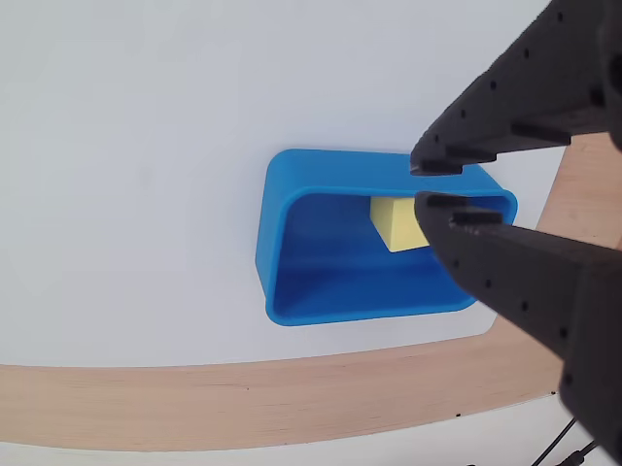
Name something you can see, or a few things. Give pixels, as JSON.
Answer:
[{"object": "bin", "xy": [292, 243]}, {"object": "cube", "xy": [393, 224]}]

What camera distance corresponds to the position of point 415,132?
28.9cm
